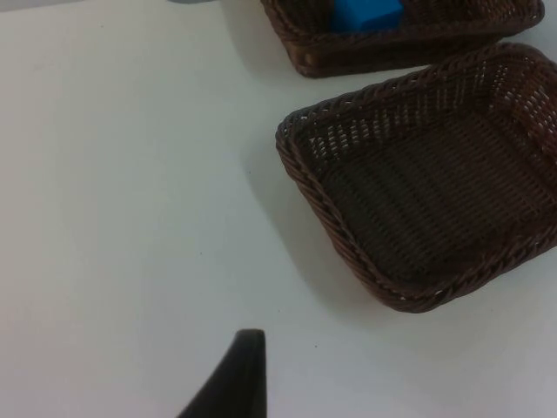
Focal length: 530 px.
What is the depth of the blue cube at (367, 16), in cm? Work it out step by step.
Actual size ≈ 6.9 cm
Edge pixels: (332, 16), (401, 16)
Size in pixels = 401 − 332 = 69 px
Distance from the camera = focal length × actual size ÷ size in pixels = 530 × 6.9 ÷ 69 = 53.0 cm
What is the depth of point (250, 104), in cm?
52.6
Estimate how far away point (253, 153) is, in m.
0.49
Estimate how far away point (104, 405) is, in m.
0.37
